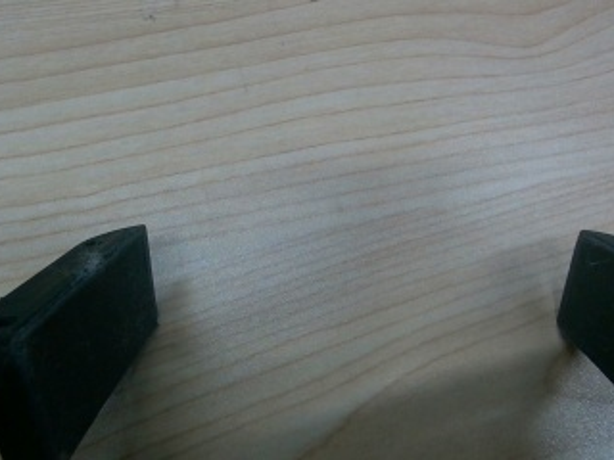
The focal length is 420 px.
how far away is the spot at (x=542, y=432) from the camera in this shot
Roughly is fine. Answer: The spot at (x=542, y=432) sits 0.09 m from the camera.
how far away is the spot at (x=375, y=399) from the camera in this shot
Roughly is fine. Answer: The spot at (x=375, y=399) sits 0.10 m from the camera.
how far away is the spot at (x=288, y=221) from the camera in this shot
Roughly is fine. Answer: The spot at (x=288, y=221) sits 0.11 m from the camera.
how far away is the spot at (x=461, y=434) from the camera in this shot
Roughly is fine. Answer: The spot at (x=461, y=434) sits 0.09 m from the camera.
